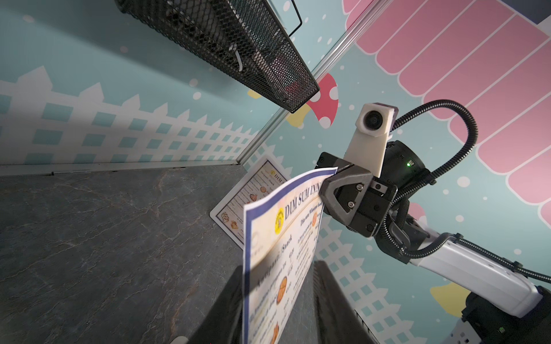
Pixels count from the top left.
### How far apart sideways are the gripper tips and the menu near (282, 219), and in what direction, in centimetres? Tell me briefly.
Something like 0.2 cm right.

### In the hand cam, gripper up or down to aim squarely at the menu near (282, 219)? Answer in a sentence.
I'd say up.

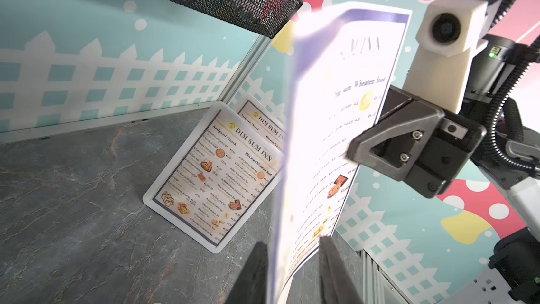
### How far apart sideways are the gripper tips and the menu near (218, 178), and in what direction, in centimetres? Tell me briefly.
Something like 12.9 cm left.

